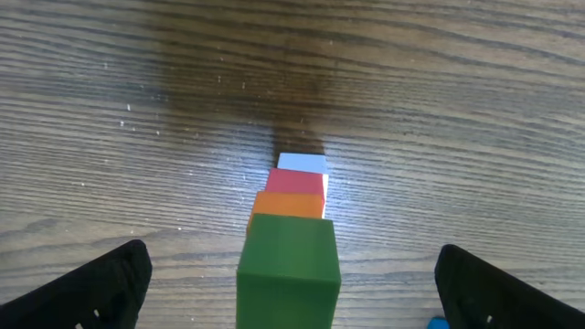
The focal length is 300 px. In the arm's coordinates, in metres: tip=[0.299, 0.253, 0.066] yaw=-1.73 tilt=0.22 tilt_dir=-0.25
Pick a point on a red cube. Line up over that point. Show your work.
Red cube: at (297, 181)
Going straight down, the gripper lands at: (294, 256)
Error right in the picture ~ 0.000 m
Error up in the picture ~ 0.008 m
Picture right, in the arm's axes = (cos(yaw), sin(yaw)) = (cos(-1.73), sin(-1.73)) = (-0.159, -0.987)
Picture up, in the arm's axes = (-sin(yaw), cos(yaw)) = (0.987, -0.159)
Move = error right * picture right + error up * picture up = 0.000 * (-0.159, -0.987) + 0.008 * (0.987, -0.159) = (0.008, -0.001) m
New position = tip + move = (0.299, 0.253) + (0.008, -0.001) = (0.307, 0.252) m
Length of the move = sqrt(0.008**2 + (-0.001)**2) = 0.008 m
Lined up before moving (within 0.02 m)? 0.008 < 0.02, so yes
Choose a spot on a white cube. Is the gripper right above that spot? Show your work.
White cube: at (302, 163)
Going straight down, the gripper lands at: (294, 256)
Error right in the picture ~ 0.001 m
Error up in the picture ~ 0.005 m
Picture right, in the arm's axes = (cos(yaw), sin(yaw)) = (cos(-1.73), sin(-1.73)) = (-0.159, -0.987)
Picture up, in the arm's axes = (-sin(yaw), cos(yaw)) = (0.987, -0.159)
Move = error right * picture right + error up * picture up = 0.001 * (-0.159, -0.987) + 0.005 * (0.987, -0.159) = (0.005, -0.002) m
New position = tip + move = (0.299, 0.253) + (0.005, -0.002) = (0.304, 0.251) m
Length of the move = sqrt(0.005**2 + (-0.002)**2) = 0.005 m
Lined up (within 0.02 m)? 0.005 < 0.02, so yes
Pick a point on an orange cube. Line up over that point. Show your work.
Orange cube: at (289, 205)
Going straight down, the gripper lands at: (294, 256)
Error right in the picture ~ -0.003 m
Error up in the picture ~ 0.008 m
Picture right, in the arm's axes = (cos(yaw), sin(yaw)) = (cos(-1.73), sin(-1.73)) = (-0.159, -0.987)
Picture up, in the arm's axes = (-sin(yaw), cos(yaw)) = (0.987, -0.159)
Move = error right * picture right + error up * picture up = -0.003 * (-0.159, -0.987) + 0.008 * (0.987, -0.159) = (0.008, 0.002) m
New position = tip + move = (0.299, 0.253) + (0.008, 0.002) = (0.307, 0.255) m
Length of the move = sqrt(0.008**2 + 0.002**2) = 0.008 m
Lined up before moving (within 0.02 m)? 0.008 < 0.02, so yes
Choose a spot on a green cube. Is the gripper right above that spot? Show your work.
Green cube: at (289, 270)
Going straight down, the gripper lands at: (294, 256)
Error right in the picture ~ -0.001 m
Error up in the picture ~ 0.010 m (as if seen from straight overhead; perspective puts the point's pixel below the landing spot)
Picture right, in the arm's axes = (cos(yaw), sin(yaw)) = (cos(-1.73), sin(-1.73)) = (-0.159, -0.987)
Picture up, in the arm's axes = (-sin(yaw), cos(yaw)) = (0.987, -0.159)
Move = error right * picture right + error up * picture up = -0.001 * (-0.159, -0.987) + 0.010 * (0.987, -0.159) = (0.010, -0.001) m
New position = tip + move = (0.299, 0.253) + (0.010, -0.001) = (0.309, 0.252) m
Length of the move = sqrt(0.010**2 + (-0.001)**2) = 0.010 m
Lined up (within 0.02 m)? 0.010 < 0.02, so yes
